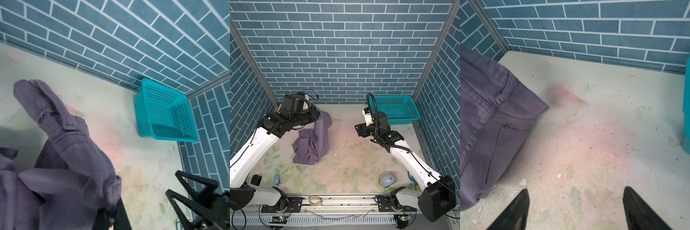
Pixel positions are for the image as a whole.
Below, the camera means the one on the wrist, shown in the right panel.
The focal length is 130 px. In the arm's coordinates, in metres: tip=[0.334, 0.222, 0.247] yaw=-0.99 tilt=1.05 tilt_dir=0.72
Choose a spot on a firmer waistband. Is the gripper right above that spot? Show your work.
Firmer waistband: at (523, 93)
Going straight down, the gripper lands at: (597, 202)
Gap right in the picture ≈ -0.142 m
Gap up in the picture ≈ 0.205 m
Picture right, in the arm's axes = (cos(yaw), sin(yaw)) = (cos(-0.99), sin(-0.99)) = (0.549, -0.836)
Picture up, in the arm's axes = (-sin(yaw), cos(yaw)) = (0.836, 0.549)
Move = gap right · picture right + gap up · picture up = -0.142 · (0.549, -0.836) + 0.205 · (0.836, 0.549) = (0.093, 0.231) m
Target = tip + move = (0.334, 0.222) + (0.093, 0.231) = (0.427, 0.453) m
Distance to move = √(0.093² + 0.231²) = 0.249 m
Lined up (within 0.02 m)? 0.249 ≥ 0.02, so no
